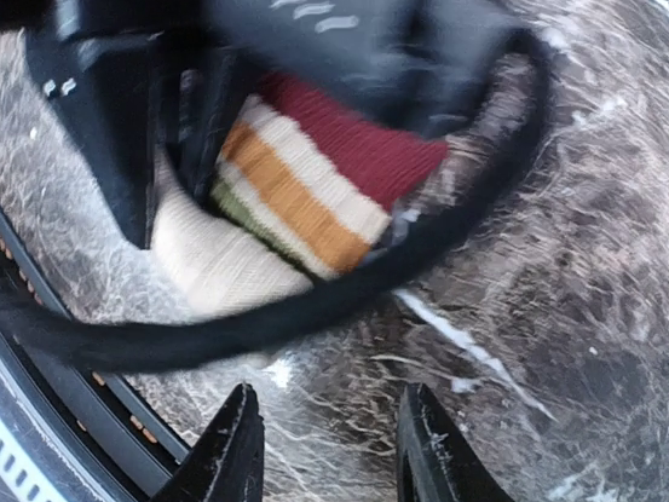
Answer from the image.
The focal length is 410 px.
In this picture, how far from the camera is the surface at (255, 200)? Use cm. About 14.5 centimeters
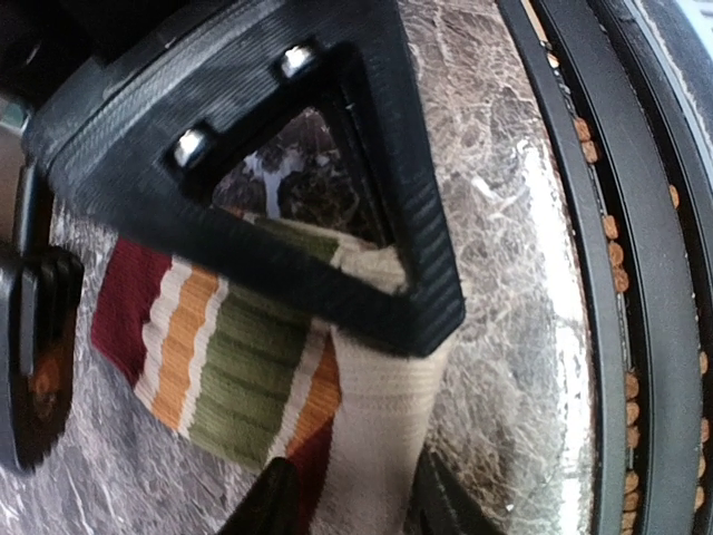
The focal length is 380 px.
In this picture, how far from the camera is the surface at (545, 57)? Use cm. About 11.4 centimeters
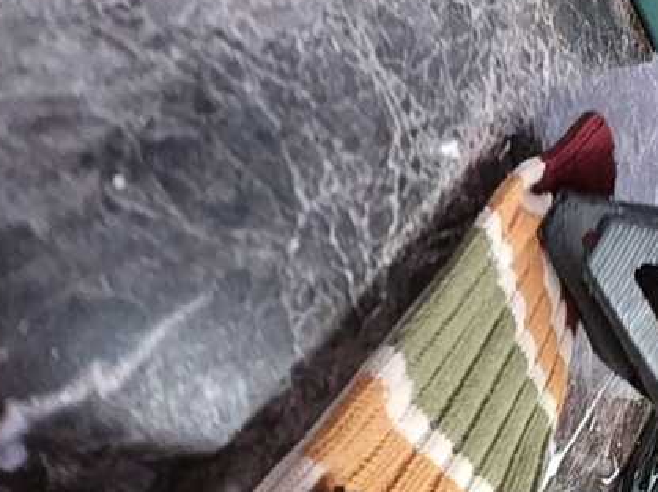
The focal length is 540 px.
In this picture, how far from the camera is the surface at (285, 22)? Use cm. About 8.5 centimeters
